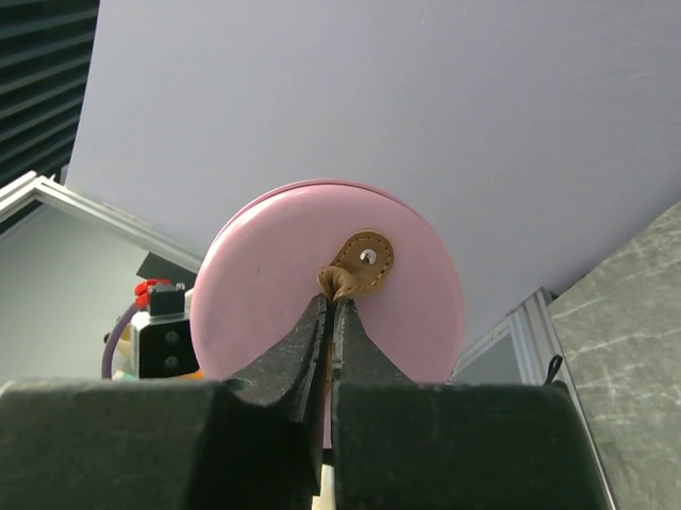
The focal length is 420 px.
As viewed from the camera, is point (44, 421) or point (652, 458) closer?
point (44, 421)

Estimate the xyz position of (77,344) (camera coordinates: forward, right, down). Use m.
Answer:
(2.434, -1.594, 0.541)

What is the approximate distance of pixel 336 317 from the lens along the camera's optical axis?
0.399 feet

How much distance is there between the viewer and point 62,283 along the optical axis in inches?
102.22

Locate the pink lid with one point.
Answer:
(266, 288)

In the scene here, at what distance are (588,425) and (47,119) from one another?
2804 mm

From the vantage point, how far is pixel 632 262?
2.069 ft

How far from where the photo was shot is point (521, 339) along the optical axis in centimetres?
76.9

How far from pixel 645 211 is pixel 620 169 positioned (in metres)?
0.090

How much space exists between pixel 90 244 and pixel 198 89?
2.635 metres

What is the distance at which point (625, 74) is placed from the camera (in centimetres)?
54.8

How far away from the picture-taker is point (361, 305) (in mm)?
149

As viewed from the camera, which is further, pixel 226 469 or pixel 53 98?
pixel 53 98

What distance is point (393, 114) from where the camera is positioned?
623 millimetres

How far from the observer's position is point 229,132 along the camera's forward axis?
675 mm

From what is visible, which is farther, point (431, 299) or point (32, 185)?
point (32, 185)

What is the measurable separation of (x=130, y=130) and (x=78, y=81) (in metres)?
2.154

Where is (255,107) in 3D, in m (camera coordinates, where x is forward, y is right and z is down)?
(0.645, -0.143, -0.224)
